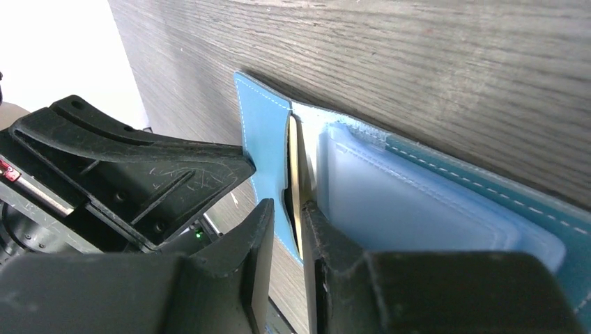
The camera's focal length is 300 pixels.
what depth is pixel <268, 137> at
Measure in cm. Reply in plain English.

Pixel <268, 137> is at a depth of 14.9 centimetres.

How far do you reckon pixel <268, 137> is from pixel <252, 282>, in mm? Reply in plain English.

The distance of pixel <268, 137> from pixel <252, 282> is about 88 millimetres.

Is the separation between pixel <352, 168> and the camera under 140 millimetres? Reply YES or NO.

YES.

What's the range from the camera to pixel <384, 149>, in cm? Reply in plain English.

The distance from the camera to pixel <384, 149> is 9.3 centimetres.

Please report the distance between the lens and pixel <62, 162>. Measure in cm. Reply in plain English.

The camera sees pixel <62, 162> at a depth of 16.0 centimetres.

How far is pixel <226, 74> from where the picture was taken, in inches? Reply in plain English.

From the viewpoint of this photo, pixel <226, 74> is 7.1 inches away.

